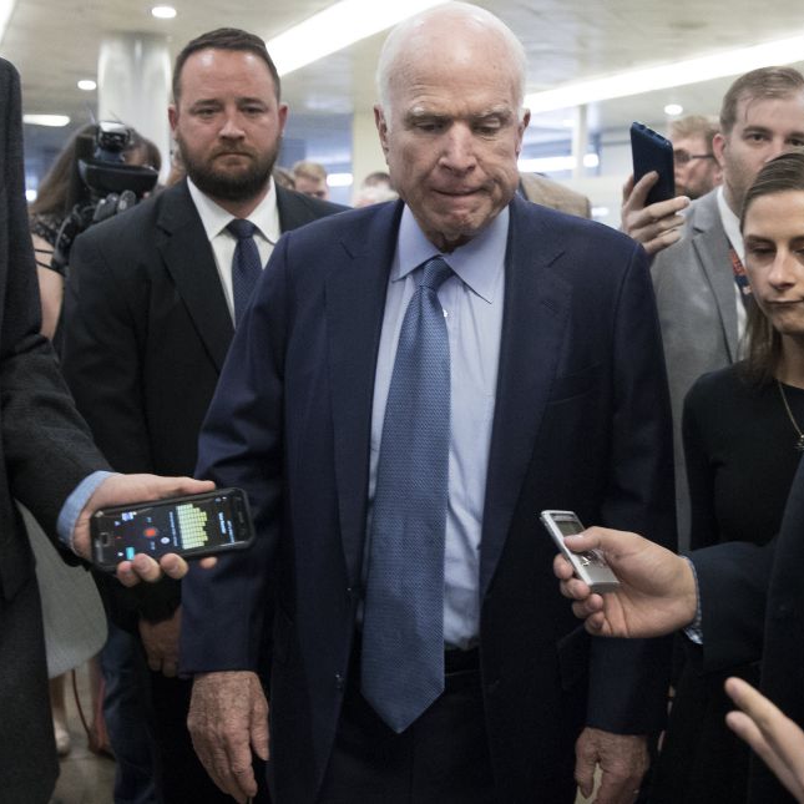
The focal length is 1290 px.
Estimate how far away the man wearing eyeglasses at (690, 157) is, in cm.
582.4
